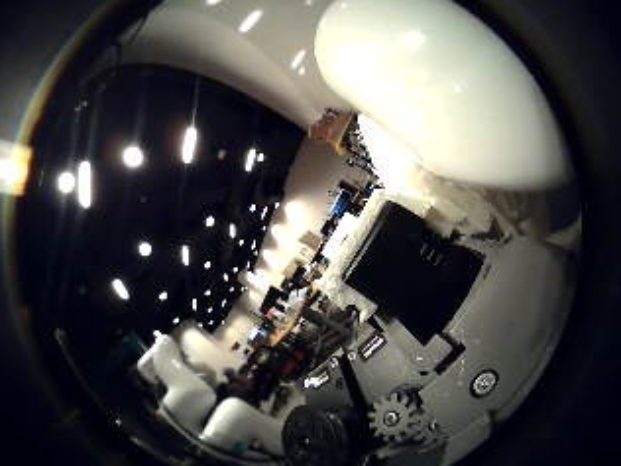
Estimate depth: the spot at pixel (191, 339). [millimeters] Approximately 3904 millimeters.
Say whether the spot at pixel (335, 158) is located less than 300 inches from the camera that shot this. Yes.
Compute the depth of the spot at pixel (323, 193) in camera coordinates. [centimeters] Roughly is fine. Approximately 576 centimeters.
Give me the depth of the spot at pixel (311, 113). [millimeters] Approximately 2366 millimeters.
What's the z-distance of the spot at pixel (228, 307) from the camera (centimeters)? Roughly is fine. Approximately 677 centimeters.
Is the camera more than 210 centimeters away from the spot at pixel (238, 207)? Yes.
